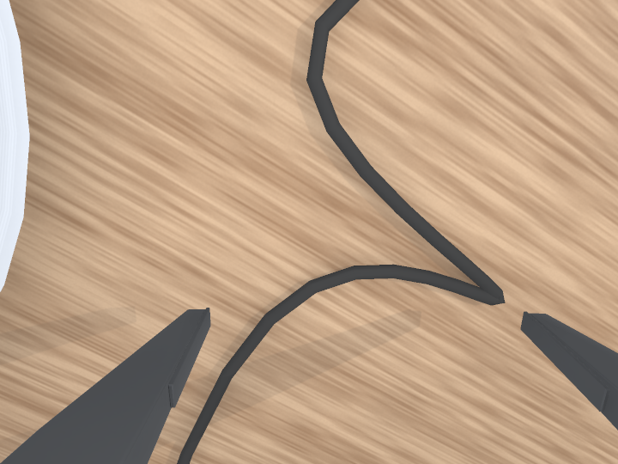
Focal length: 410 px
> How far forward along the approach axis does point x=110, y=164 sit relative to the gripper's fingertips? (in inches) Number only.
0.8
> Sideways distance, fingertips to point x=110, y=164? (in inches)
3.2 to the left
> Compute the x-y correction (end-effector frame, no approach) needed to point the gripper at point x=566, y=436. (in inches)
3.5 to the right, then 2.7 down
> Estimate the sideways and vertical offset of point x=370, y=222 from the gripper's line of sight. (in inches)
0.1 to the right, then 1.0 up
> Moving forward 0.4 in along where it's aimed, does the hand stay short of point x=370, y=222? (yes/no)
yes
